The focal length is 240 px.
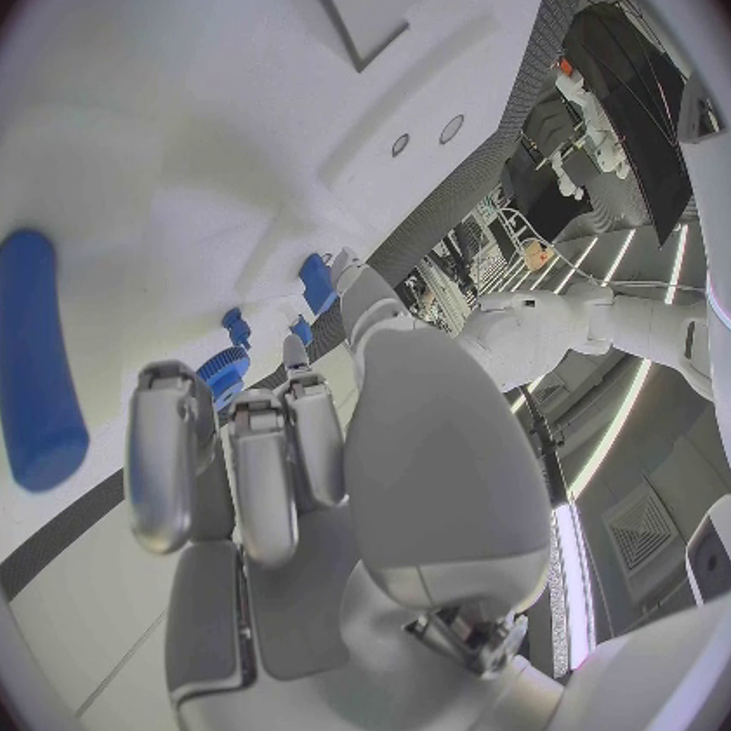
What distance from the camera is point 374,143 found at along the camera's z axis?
0.10 m

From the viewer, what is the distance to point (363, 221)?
17.0 cm

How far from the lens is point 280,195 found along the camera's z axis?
91 mm

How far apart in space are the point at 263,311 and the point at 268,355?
0.11m

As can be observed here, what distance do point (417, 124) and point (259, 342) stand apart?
0.20 meters

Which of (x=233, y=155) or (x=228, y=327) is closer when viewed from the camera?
(x=233, y=155)

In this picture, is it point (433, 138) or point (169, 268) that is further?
point (433, 138)

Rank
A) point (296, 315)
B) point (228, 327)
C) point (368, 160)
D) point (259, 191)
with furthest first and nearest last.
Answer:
point (296, 315), point (228, 327), point (368, 160), point (259, 191)

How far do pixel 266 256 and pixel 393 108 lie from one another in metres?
0.09

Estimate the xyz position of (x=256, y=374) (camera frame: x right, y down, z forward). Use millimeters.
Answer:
(-148, 10, 298)

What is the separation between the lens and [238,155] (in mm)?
61

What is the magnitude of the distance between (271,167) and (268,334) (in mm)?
158

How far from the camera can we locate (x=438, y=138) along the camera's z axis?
0.13m

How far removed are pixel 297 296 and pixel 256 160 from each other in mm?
131

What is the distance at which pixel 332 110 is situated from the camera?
71mm

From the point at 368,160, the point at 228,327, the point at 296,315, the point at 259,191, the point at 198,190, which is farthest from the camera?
the point at 296,315

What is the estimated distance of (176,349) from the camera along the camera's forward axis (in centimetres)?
11.1

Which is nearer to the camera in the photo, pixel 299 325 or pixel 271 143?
pixel 271 143

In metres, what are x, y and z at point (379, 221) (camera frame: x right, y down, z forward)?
(0.012, -0.102, 0.192)

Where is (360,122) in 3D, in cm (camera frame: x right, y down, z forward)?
(-0.2, -8.8, 8.4)

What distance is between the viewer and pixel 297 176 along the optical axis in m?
0.09

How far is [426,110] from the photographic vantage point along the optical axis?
96 millimetres

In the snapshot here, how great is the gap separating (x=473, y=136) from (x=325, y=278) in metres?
0.17
